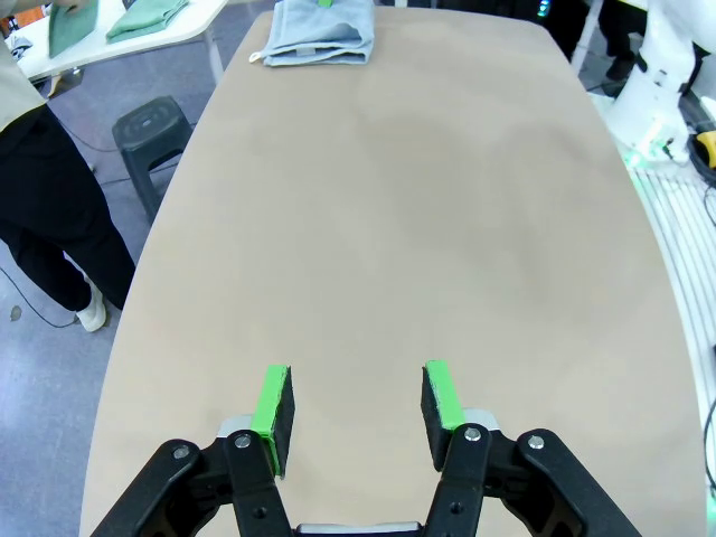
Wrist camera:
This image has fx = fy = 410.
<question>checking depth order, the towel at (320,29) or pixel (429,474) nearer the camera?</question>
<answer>pixel (429,474)</answer>
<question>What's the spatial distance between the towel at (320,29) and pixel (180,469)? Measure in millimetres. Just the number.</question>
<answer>665</answer>
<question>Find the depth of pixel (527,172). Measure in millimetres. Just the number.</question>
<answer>452</answer>
